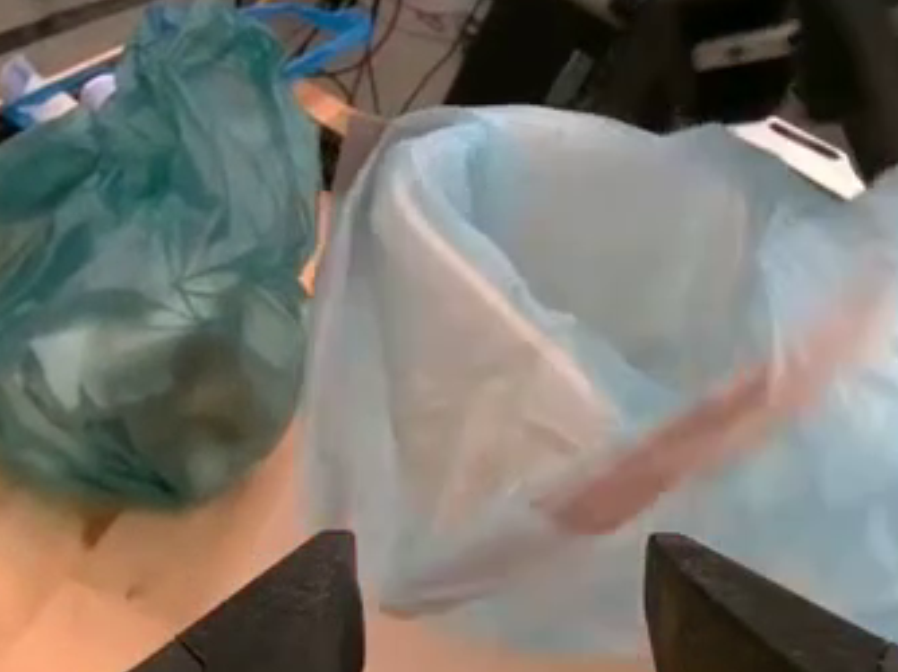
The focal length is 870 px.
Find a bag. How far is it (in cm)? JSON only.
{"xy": [127, 232], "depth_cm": 38.4}
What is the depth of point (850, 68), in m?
0.28
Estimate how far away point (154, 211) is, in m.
0.39
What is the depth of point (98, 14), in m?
2.62
